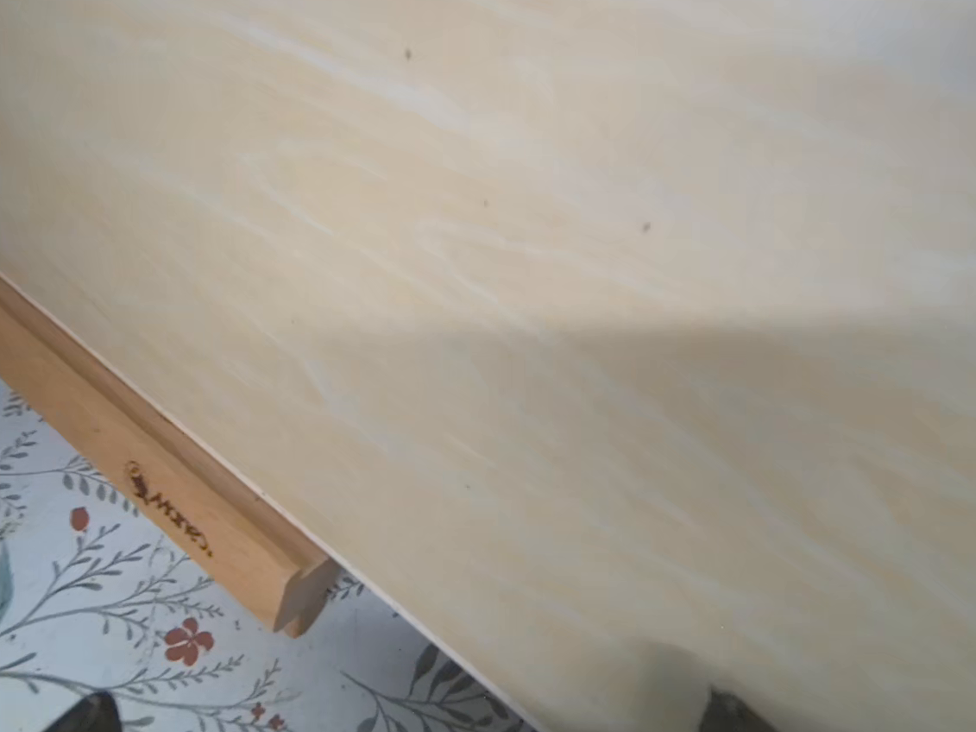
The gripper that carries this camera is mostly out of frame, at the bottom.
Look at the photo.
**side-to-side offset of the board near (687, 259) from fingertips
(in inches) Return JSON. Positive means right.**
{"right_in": 1.6}

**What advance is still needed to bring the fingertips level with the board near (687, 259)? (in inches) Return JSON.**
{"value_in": 1.0}

